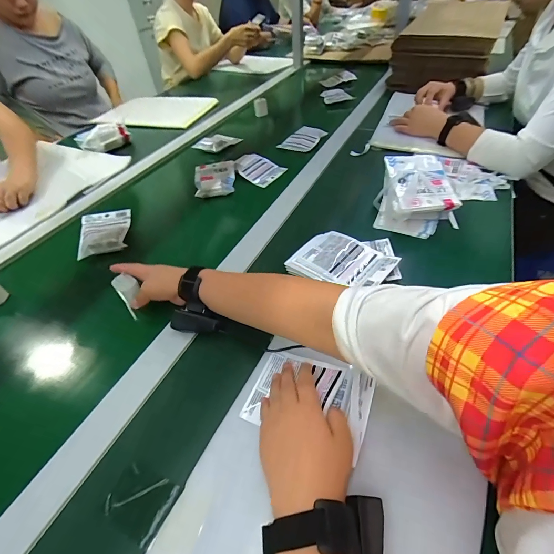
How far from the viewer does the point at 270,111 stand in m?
1.471

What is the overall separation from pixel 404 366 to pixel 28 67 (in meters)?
1.418

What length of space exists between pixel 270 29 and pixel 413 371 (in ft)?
6.631

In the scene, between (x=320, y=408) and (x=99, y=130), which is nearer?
(x=320, y=408)

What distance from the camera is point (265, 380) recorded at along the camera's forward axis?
1.265 ft

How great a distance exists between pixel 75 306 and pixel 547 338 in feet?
3.719

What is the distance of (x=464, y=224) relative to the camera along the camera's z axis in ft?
2.181

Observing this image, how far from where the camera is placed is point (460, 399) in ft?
0.728

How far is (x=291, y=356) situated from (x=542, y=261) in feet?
3.156

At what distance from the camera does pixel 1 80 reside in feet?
3.425

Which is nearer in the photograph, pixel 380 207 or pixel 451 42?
pixel 380 207

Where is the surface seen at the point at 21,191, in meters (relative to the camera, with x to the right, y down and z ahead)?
(-0.594, -0.200, 0.710)

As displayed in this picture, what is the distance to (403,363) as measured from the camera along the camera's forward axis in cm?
25.6

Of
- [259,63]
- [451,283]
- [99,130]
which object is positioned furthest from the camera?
[259,63]

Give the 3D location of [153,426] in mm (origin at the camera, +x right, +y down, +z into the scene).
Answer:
(-154, 186, 381)

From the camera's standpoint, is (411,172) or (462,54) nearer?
(411,172)

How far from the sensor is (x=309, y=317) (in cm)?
32.6

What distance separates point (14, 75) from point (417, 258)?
1389 mm

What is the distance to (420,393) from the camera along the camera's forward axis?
0.860ft

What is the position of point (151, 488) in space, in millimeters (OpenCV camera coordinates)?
(-131, 222, 320)

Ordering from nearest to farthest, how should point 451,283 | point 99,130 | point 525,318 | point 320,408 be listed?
point 525,318 < point 320,408 < point 451,283 < point 99,130

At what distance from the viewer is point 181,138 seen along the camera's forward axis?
1.044 m

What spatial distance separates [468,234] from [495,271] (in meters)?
0.120
